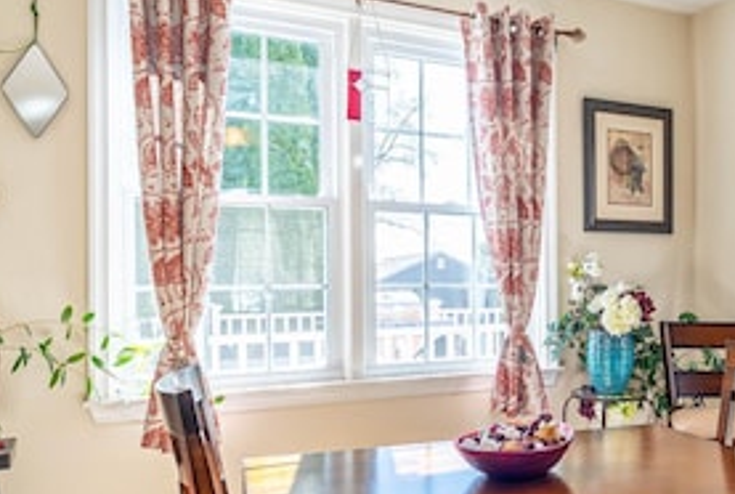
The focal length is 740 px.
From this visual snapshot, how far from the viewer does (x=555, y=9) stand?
129 inches

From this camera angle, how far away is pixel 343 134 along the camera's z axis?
9.77 feet

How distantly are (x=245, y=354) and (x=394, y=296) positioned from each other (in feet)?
1.99

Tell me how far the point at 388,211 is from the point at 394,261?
0.20 meters

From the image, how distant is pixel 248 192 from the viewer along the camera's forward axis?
2883mm

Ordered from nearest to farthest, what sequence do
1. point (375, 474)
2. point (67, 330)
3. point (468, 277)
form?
point (375, 474) < point (67, 330) < point (468, 277)

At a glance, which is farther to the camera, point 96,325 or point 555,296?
point 555,296

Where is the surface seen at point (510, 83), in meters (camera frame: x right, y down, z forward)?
(0.61, -0.66, 3.02)

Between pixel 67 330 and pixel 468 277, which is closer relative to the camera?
pixel 67 330

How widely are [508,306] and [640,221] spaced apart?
884 millimetres

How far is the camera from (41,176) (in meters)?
2.66

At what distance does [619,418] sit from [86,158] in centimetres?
220

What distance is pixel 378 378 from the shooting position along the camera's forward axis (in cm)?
292

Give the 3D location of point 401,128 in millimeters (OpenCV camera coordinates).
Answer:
(171, -475, 3088)

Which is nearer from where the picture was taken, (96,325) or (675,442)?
(675,442)

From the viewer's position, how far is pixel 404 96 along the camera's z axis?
3.10 metres

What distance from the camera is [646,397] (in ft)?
9.68

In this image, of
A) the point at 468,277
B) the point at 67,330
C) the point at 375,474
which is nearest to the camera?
the point at 375,474

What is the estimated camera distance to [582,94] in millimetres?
3307

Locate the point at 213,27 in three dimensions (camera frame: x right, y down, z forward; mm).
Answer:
(-476, -726, 2700)

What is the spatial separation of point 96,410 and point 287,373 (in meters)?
0.63

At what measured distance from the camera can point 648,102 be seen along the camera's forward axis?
11.2ft

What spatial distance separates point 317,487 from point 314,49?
1.92m
